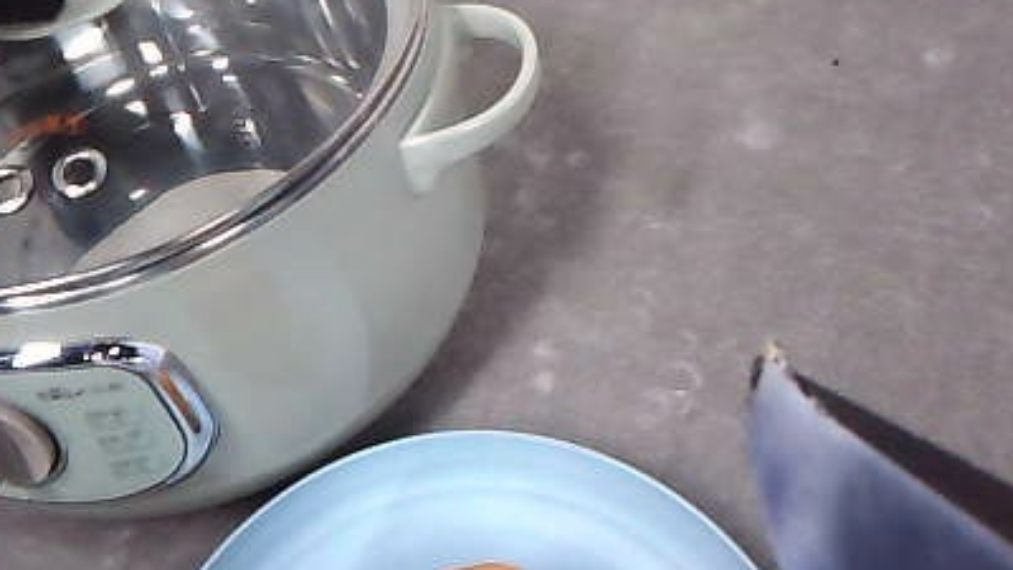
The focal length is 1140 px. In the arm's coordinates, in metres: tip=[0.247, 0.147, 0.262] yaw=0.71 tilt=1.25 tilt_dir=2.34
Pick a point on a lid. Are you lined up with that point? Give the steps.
Lid: at (244, 34)
Spot straight below the gripper: below the image
Error right in the image: about -0.074 m
Error up in the image: about 0.325 m
Image right, in the arm's axes = (cos(yaw), sin(yaw)) = (cos(0.71), sin(0.71)) = (0.758, 0.652)
Image up, in the arm's axes = (-sin(yaw), cos(yaw)) = (-0.652, 0.758)
Move = error right * image right + error up * image up = -0.074 * (0.758, 0.652) + 0.325 * (-0.652, 0.758) = (-0.268, 0.198) m
Goal = tip + move = (0.247, 0.147) + (-0.268, 0.198) = (-0.021, 0.345) m
Distance to move = sqrt((-0.268)^2 + 0.198^2) = 0.333 m
Lined up (within 0.02 m)? 0.333 >= 0.02, so no
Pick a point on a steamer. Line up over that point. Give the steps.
Steamer: at (333, 295)
Spot straight below the gripper: below the image
Error right in the image: about -0.032 m
Error up in the image: about 0.162 m
Image right, in the arm's axes = (cos(yaw), sin(yaw)) = (cos(0.71), sin(0.71)) = (0.758, 0.652)
Image up, in the arm's axes = (-sin(yaw), cos(yaw)) = (-0.652, 0.758)
Move = error right * image right + error up * image up = -0.032 * (0.758, 0.652) + 0.162 * (-0.652, 0.758) = (-0.130, 0.102) m
Goal = tip + move = (0.247, 0.147) + (-0.130, 0.102) = (0.117, 0.249) m
Distance to move = sqrt((-0.130)^2 + 0.102^2) = 0.165 m
Lined up to begin with (within 0.02 m)? 0.165 >= 0.02, so no
